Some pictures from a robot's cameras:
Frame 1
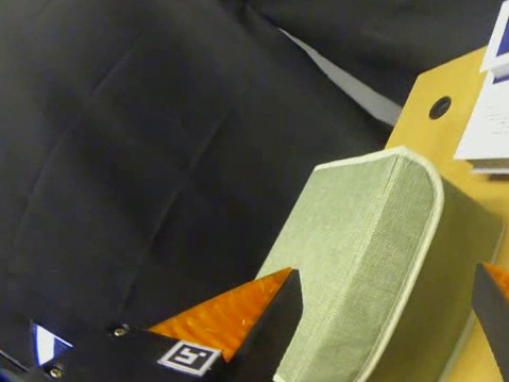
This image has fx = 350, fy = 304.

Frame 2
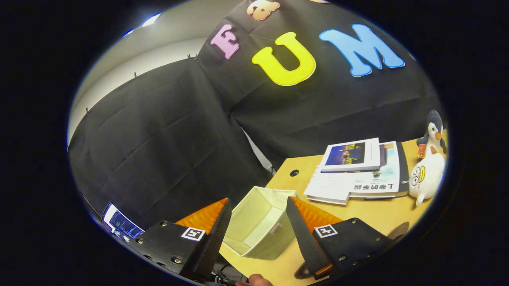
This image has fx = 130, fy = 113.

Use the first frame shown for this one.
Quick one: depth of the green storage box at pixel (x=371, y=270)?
263 mm.

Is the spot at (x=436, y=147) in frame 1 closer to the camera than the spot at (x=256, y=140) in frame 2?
Yes.

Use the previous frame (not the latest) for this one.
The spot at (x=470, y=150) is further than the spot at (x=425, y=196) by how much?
55 mm.

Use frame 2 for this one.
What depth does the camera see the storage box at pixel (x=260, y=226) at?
452 mm.

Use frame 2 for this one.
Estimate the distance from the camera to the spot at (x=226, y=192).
987 mm.

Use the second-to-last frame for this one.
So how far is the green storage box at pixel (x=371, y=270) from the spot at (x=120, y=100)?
975 mm.

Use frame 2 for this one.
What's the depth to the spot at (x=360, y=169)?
339 mm.

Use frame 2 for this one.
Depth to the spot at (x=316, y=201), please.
435 mm.

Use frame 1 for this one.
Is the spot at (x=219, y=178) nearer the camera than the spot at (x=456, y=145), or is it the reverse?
The spot at (x=456, y=145).

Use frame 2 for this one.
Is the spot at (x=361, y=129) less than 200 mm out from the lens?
No.

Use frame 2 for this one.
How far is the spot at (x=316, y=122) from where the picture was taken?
653 mm.

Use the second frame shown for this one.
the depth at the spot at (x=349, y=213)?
291 mm.

